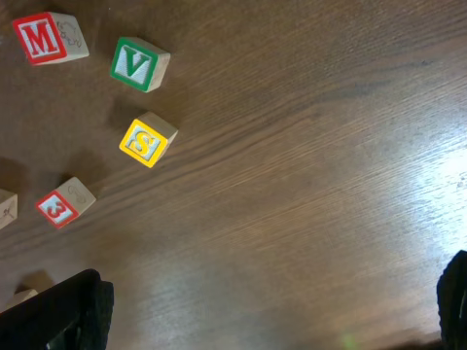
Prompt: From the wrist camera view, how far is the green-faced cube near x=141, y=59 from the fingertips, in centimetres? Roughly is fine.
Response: 20 cm

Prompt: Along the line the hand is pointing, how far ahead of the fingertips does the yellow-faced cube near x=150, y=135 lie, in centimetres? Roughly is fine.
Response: 17 cm

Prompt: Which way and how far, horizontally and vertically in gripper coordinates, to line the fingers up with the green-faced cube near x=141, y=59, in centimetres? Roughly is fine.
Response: 9 cm left and 5 cm up

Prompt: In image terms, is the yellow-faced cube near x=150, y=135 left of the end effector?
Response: Yes

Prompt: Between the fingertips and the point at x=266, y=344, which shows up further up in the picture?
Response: The fingertips

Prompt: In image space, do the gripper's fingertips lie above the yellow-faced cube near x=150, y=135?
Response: No

